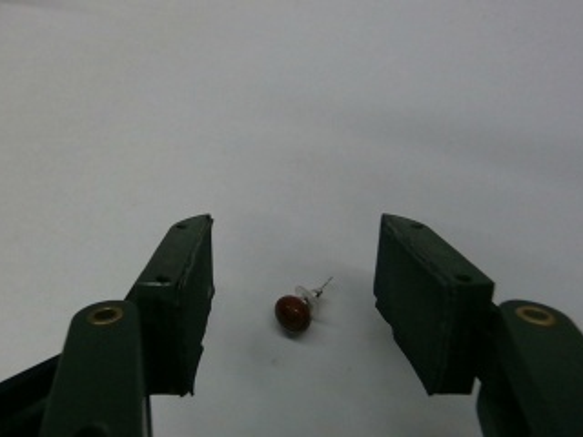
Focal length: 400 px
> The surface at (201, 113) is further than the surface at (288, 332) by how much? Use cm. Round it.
5
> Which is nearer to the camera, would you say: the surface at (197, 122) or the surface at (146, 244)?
surface at (146, 244)
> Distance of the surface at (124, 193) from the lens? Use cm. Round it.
15
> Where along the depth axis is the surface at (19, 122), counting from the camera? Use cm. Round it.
17
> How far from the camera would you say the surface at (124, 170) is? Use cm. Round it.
15
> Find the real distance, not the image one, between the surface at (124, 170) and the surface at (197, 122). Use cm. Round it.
4
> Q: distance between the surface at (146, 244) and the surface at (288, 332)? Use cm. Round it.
6
